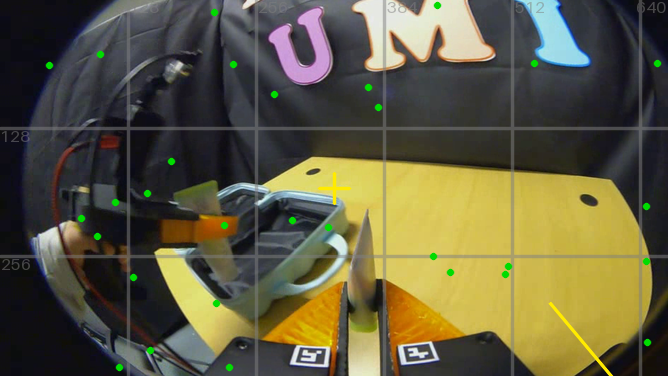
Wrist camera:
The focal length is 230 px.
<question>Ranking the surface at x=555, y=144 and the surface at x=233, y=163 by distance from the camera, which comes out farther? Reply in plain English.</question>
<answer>Looking at the surface at x=555, y=144 and the surface at x=233, y=163, the one further back is the surface at x=233, y=163.</answer>
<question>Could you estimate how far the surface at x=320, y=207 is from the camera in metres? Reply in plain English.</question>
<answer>The distance from the camera to the surface at x=320, y=207 is 0.496 meters.</answer>
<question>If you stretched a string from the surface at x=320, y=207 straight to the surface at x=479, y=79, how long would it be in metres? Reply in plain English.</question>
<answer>The segment joining the surface at x=320, y=207 and the surface at x=479, y=79 has a length of 0.570 meters.</answer>
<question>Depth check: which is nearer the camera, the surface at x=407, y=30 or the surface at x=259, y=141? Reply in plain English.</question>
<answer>Of the surface at x=259, y=141 and the surface at x=407, y=30, the one nearer the lens is the surface at x=407, y=30.</answer>
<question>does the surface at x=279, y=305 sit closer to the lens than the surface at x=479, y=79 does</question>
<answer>yes</answer>
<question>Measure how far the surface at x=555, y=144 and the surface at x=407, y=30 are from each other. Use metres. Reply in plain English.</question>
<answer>The vector from the surface at x=555, y=144 to the surface at x=407, y=30 has a length of 0.577 meters.</answer>
